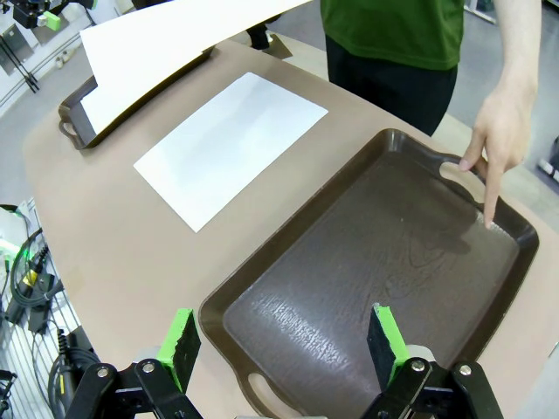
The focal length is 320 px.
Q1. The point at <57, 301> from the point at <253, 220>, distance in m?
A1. 0.527 m

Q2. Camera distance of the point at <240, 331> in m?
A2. 0.366 m

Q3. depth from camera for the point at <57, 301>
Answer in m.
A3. 0.575 m

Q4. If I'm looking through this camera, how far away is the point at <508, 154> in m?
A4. 0.291 m

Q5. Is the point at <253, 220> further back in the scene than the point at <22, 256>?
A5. no

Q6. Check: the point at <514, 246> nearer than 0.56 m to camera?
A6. yes

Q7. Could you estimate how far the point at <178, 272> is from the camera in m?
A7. 0.420 m

